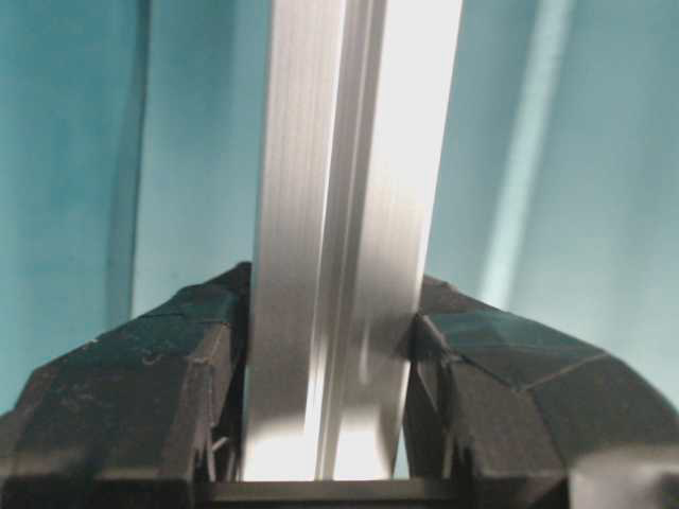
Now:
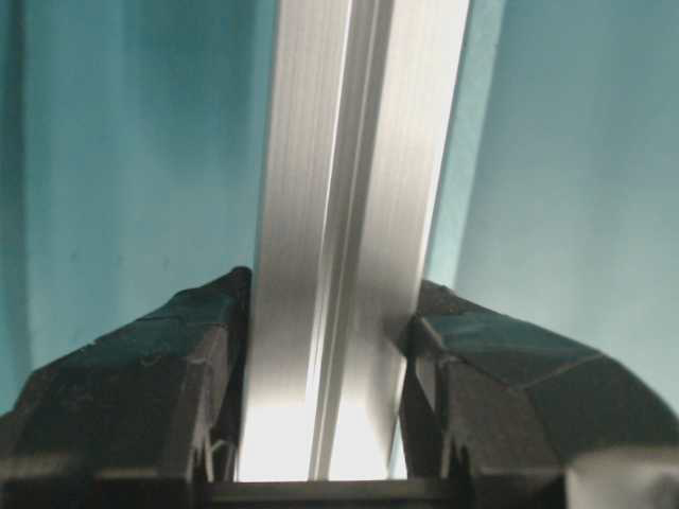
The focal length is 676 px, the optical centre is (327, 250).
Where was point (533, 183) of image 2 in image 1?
[582, 197]
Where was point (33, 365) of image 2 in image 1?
hidden
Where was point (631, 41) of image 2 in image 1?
[667, 82]
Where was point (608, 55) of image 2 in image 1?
[647, 92]
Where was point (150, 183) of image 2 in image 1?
hidden
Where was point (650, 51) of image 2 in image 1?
out of view
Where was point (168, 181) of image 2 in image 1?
hidden
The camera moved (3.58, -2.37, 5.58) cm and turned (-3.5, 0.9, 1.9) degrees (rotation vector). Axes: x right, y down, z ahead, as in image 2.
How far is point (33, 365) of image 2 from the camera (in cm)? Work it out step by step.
Match in image 1: hidden, so can't triangulate
Estimated depth ≈ 31.3 cm
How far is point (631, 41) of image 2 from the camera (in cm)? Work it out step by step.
Match in image 1: (667, 82)
Lens distortion: small
Corrected for the turn = (667, 82) rotated by (3.5, -0.9, -1.9) degrees = (653, 28)
Disparity in x = 653 − 631 = 22 px
Pixels from centre = 653 − 327 = 326 px
Depth = (focal length × move right − pixels from centre × move ahead) ÷ disparity = (676 × 3.58 − 326 × 5.58) ÷ 22 = (2420.08 − 1819.08) ÷ 22 = 601 ÷ 22 = 27.3 cm
